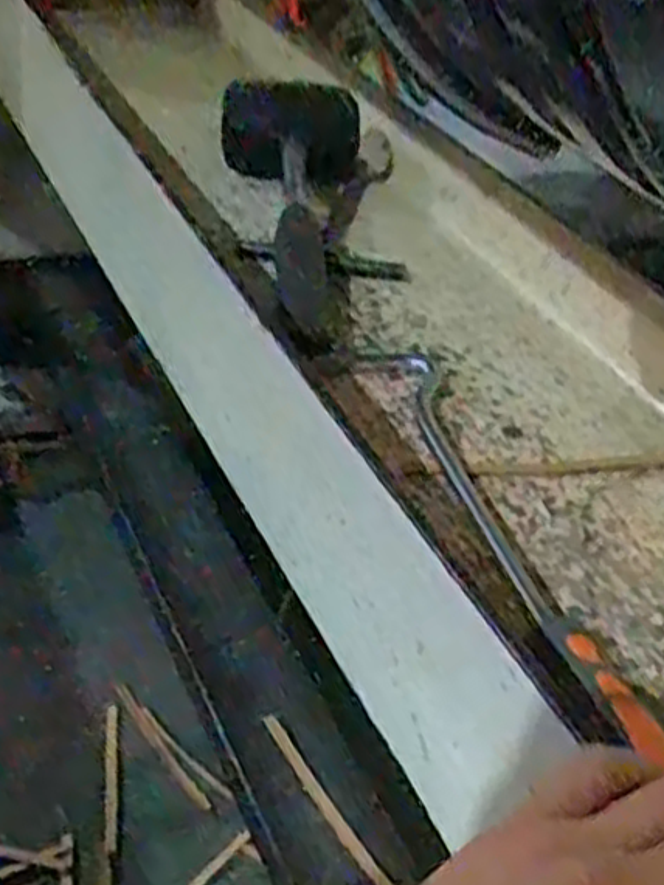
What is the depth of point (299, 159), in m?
0.62
